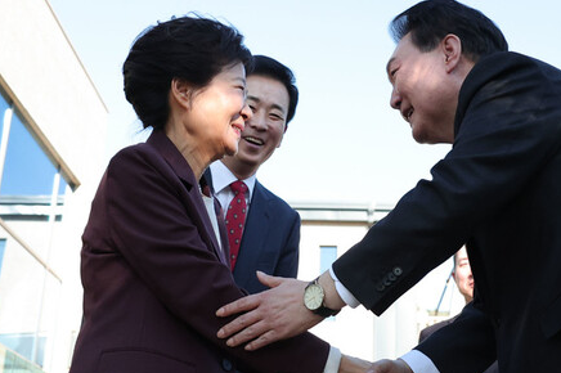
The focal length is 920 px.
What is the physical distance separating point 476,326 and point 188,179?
3.30ft

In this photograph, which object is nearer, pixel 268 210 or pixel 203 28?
pixel 203 28

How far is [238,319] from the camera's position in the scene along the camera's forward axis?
191 centimetres

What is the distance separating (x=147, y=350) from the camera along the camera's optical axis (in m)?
1.78

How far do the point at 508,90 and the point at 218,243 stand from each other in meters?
0.76

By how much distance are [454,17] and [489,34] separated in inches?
3.8

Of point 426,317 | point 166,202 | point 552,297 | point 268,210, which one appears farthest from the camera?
point 426,317

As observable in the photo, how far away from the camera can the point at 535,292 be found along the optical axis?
1711mm

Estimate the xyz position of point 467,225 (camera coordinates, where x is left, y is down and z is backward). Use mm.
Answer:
(-372, 78, -1810)

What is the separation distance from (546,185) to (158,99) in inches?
37.7

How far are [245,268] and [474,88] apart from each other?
4.01 ft

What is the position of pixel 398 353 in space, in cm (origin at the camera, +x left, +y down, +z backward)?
(-261, 368, -2013)

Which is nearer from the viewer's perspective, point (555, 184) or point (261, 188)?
point (555, 184)

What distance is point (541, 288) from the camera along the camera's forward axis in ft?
5.58

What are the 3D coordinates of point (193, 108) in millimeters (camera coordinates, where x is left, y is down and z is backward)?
(205, -185, -2220)

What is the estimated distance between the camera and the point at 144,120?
2286 millimetres

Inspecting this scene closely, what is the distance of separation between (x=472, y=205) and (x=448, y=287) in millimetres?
19364

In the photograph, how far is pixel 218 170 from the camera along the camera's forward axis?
3.10 metres

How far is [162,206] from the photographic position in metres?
1.96

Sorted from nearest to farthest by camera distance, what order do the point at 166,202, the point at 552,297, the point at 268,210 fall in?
the point at 552,297 < the point at 166,202 < the point at 268,210

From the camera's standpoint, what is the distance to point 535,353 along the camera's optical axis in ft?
5.52

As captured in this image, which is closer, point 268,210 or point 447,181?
point 447,181

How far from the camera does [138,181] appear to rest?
1979 mm
